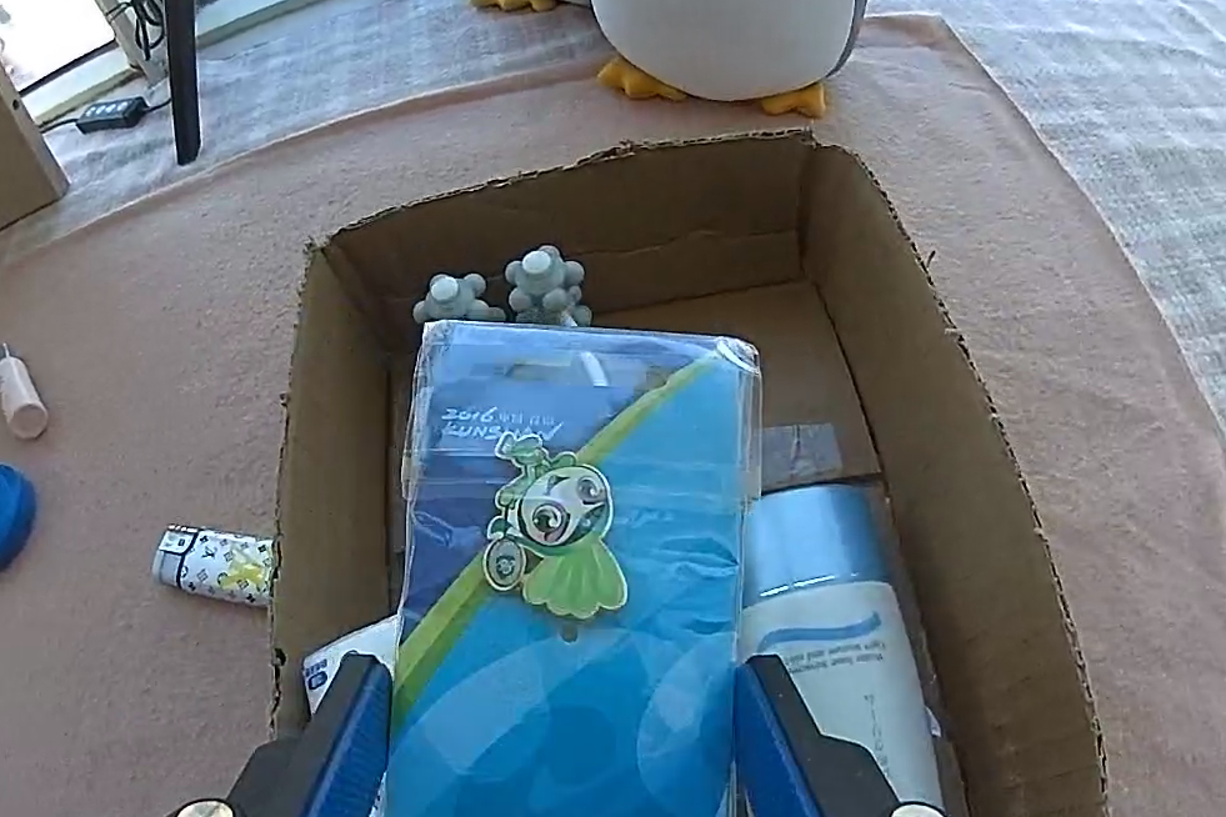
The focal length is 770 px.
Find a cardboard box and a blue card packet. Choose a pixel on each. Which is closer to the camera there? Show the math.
Cardboard box: at (772, 240), depth ≈ 24.5 cm
Blue card packet: at (578, 471), depth ≈ 12.5 cm
Comparison: 12.5 < 24.5
Closer to the camera: blue card packet
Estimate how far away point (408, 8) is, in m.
0.419
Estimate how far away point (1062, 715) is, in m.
0.134
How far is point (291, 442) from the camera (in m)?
0.192
